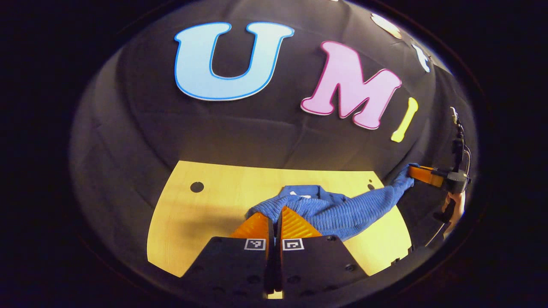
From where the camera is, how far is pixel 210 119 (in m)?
0.39

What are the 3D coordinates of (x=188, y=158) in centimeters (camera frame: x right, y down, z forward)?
(-38.7, 0.8, 53.5)

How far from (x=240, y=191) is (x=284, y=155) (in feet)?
0.77

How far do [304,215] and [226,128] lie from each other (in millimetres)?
383

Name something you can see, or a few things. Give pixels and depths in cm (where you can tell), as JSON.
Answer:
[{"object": "blue ribbed knit garment", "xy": [338, 210]}, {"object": "cable", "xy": [469, 154]}, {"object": "yellow wooden table", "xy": [201, 214], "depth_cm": 38.0}]

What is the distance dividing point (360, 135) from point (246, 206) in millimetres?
548

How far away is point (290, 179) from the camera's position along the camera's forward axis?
0.59 metres

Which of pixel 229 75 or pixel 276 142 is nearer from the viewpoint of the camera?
pixel 229 75

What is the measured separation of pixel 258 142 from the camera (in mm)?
488

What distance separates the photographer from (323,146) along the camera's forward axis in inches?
20.50

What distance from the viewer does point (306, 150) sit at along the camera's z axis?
0.53 m

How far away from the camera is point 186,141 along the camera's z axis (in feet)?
1.50

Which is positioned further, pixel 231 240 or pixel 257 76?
pixel 257 76

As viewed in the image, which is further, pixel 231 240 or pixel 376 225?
pixel 376 225

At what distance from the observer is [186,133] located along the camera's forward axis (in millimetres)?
427

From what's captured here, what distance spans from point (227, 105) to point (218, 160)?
287mm

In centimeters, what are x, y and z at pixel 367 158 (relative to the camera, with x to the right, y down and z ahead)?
(49.6, 0.9, 60.6)

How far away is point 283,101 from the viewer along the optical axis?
36.9 cm
